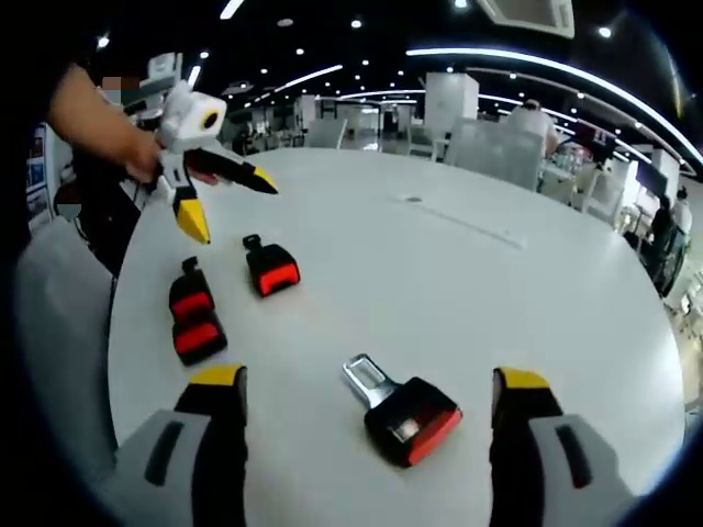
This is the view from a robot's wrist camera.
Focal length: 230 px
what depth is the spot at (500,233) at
37.0 cm

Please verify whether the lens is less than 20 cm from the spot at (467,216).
Nope

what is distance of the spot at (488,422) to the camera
12.5 cm

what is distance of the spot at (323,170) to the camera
75.6 cm

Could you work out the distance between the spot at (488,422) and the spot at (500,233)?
34.7 cm

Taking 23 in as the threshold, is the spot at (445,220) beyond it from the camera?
Nope

